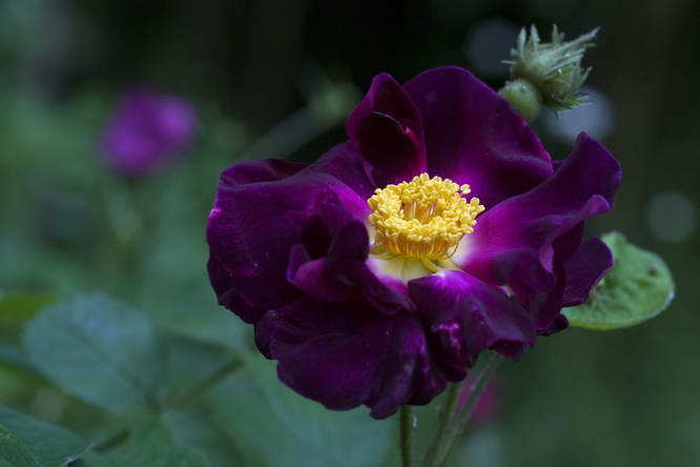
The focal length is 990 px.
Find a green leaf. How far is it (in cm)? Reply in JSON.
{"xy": [99, 352], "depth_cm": 20.9}
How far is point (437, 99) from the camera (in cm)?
17.8
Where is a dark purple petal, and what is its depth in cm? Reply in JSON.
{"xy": [355, 357], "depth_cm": 15.0}
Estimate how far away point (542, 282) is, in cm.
15.2
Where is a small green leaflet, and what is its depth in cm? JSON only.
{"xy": [625, 289], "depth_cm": 18.6}
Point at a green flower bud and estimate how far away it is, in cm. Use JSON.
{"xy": [550, 68], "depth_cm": 17.1}
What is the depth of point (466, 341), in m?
0.147
